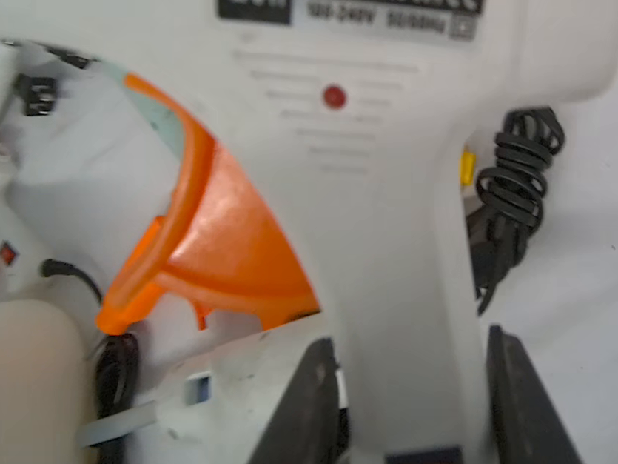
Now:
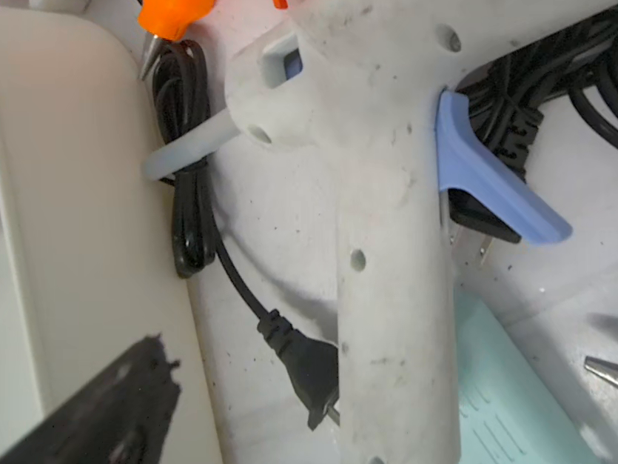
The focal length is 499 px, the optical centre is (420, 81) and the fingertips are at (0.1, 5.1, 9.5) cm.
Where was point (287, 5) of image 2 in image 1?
[205, 329]
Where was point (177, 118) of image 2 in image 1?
[110, 395]
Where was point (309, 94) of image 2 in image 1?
[209, 416]
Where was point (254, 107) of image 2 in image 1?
[172, 415]
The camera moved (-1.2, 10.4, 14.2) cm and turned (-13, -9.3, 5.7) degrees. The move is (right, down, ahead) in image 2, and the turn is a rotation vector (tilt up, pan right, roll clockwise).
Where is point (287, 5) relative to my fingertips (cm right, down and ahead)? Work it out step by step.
Match in image 1: (205, 329)
Lens distortion: small, but non-square pixels can throw off triangulation
Depth by eye ≈ 20.3 cm
Right of the camera ≈ -5.4 cm
Down from the camera ≈ -2.9 cm
From the fingertips = (right, down, depth) - fingertips = (-5.4, -2.9, 20.3) - (0.1, 5.1, 9.5) = (-5.5, -8.0, 10.8) cm
Would closing now pinch that exact spot? no
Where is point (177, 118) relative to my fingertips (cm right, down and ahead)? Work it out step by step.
Match in image 1: (110, 395)
Lens distortion: small, but non-square pixels can throw off triangulation
Depth by eye ≈ 22.7 cm
Right of the camera ≈ -11.1 cm
Down from the camera ≈ 1.5 cm
From the fingertips = (right, down, depth) - fingertips = (-11.1, 1.5, 22.7) - (0.1, 5.1, 9.5) = (-11.2, -3.6, 13.2) cm
Would closing now pinch that exact spot? no
